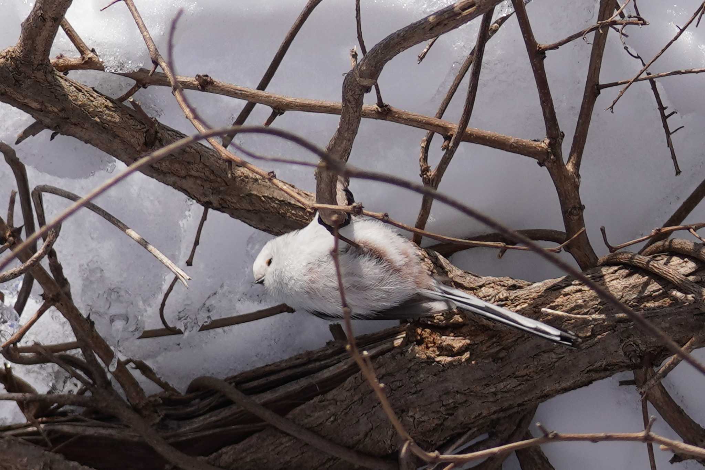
Before I go further, how long is the thin twig at (367, 111)?

Best guess, 18.3 cm.

How long is the white bird from one end to the other?

About 13.0 cm, I think.

Give me the depth of the white bird.

34.2 cm from the camera.

